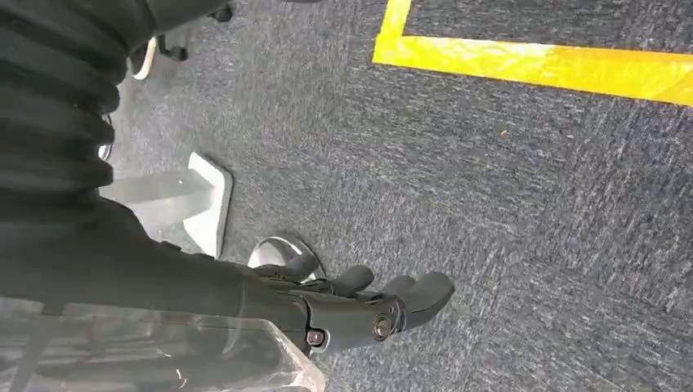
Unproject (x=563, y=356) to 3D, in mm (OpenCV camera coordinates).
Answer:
(340, 249, 550)

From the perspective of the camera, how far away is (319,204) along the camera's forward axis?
0.876m

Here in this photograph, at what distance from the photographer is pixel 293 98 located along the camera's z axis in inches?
35.71

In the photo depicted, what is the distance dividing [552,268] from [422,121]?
1.106ft

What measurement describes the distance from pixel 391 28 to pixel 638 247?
56.0 cm

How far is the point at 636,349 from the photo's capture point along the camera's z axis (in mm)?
491

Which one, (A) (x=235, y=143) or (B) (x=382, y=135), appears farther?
(A) (x=235, y=143)

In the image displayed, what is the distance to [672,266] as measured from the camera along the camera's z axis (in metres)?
0.459

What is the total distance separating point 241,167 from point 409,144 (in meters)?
0.583

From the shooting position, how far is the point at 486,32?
58.9cm

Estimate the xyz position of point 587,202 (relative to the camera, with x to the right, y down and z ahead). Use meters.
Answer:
(0.353, 0.007, 0.516)

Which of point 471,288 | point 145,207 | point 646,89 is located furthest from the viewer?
point 145,207

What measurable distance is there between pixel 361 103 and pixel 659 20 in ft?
1.605

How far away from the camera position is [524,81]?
55.8 centimetres

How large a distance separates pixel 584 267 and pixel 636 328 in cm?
9.9

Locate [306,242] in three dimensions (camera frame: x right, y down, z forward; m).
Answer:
(-0.107, 0.114, 0.920)

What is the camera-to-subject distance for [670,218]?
1.501 ft

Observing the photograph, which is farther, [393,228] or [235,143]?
[235,143]

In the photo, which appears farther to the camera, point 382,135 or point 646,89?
point 382,135

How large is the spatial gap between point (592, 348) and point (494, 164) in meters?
0.315

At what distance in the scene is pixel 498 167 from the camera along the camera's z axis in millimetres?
593

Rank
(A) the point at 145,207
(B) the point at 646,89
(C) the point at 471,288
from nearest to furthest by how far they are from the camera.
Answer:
(B) the point at 646,89, (C) the point at 471,288, (A) the point at 145,207

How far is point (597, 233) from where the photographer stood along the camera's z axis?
0.510 metres
